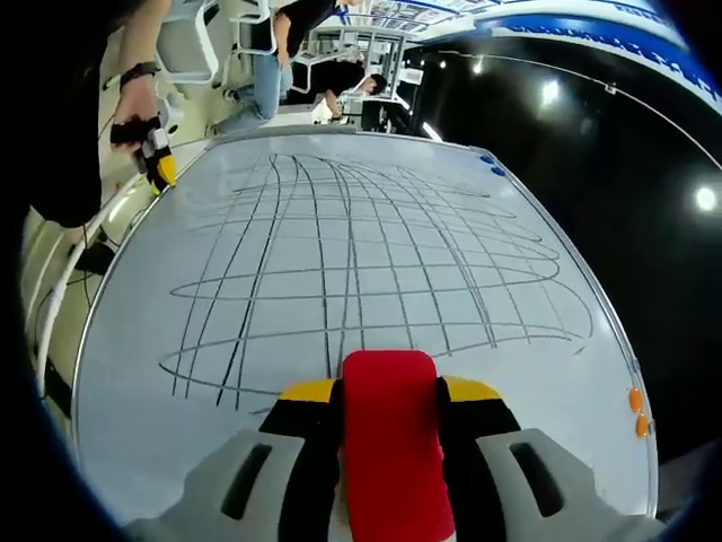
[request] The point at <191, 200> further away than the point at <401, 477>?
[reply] yes
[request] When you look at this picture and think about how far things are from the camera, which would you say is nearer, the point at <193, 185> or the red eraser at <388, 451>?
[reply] The red eraser at <388, 451> is closer to the camera.
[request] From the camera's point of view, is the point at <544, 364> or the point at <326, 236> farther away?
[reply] I'd go with the point at <326, 236>.
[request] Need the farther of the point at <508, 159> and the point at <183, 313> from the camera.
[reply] That would be the point at <508, 159>.
